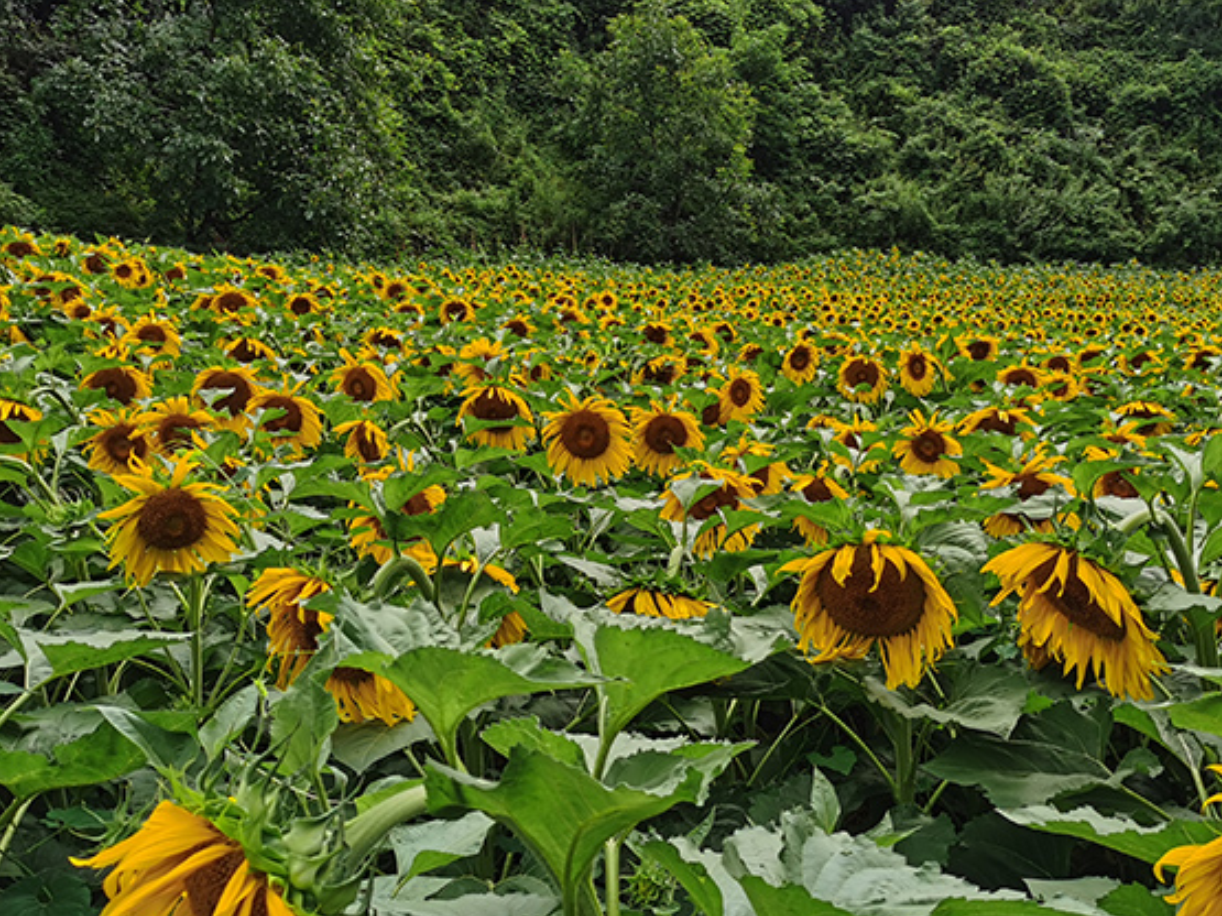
**Give the depth of the green leaf at (577,800) relative to the camera. (in meters)**
0.696 m

